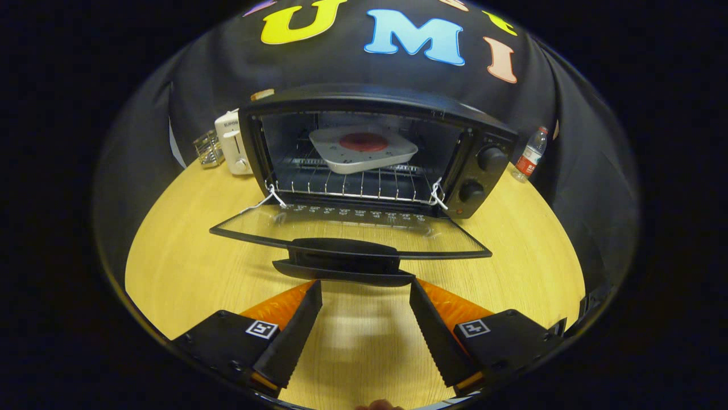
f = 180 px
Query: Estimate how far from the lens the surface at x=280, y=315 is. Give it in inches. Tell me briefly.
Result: Approximately 3.2 in.
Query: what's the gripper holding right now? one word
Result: Nothing
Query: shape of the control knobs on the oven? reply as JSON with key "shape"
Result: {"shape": "round"}
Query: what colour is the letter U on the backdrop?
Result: Yellow
